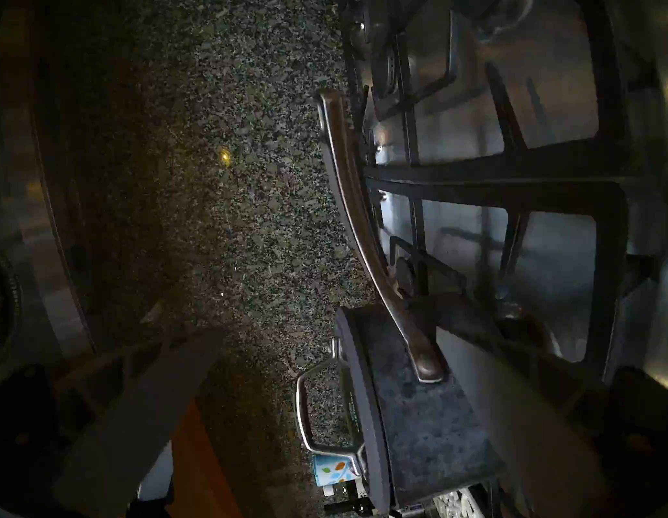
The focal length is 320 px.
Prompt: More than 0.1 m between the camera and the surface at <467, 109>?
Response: yes

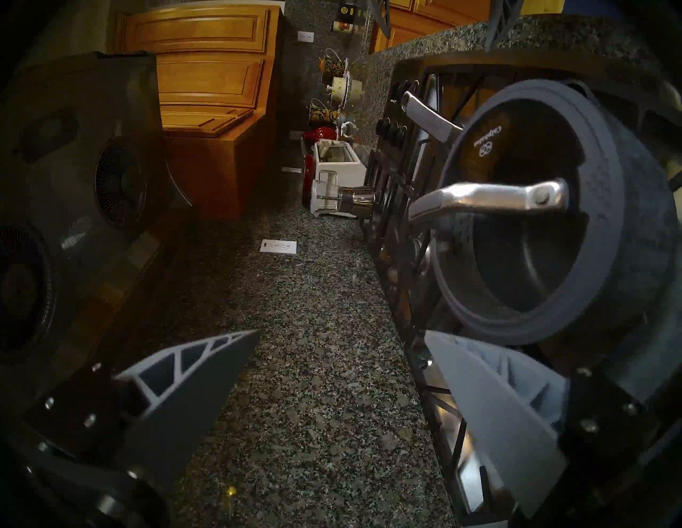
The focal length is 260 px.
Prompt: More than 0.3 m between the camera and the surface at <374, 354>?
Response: yes

